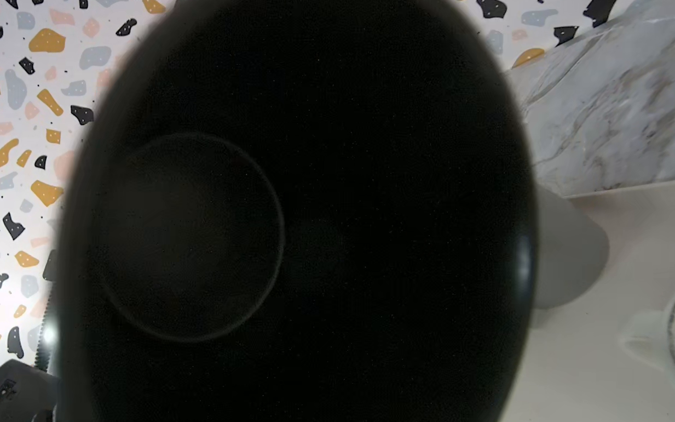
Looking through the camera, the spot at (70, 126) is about 63 cm away.
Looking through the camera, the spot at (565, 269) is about 30 cm away.
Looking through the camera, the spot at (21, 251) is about 59 cm away.
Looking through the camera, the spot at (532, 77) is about 53 cm away.
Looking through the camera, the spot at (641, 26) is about 42 cm away.
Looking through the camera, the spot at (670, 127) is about 34 cm away.
